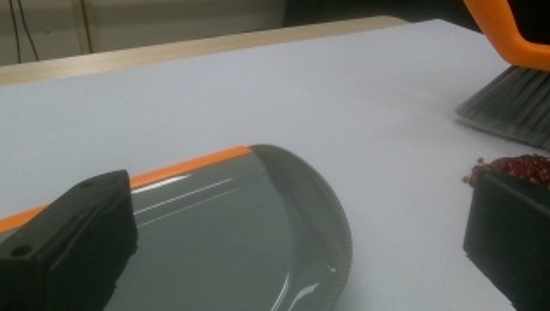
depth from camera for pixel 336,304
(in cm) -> 18.0 centimetres
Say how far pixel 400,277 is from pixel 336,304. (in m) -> 0.042 metres
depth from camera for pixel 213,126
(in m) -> 0.297 metres
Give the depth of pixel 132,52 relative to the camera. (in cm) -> 44.1 centimetres
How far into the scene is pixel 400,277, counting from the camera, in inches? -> 7.8 inches
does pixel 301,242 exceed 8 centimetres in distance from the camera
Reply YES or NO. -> YES
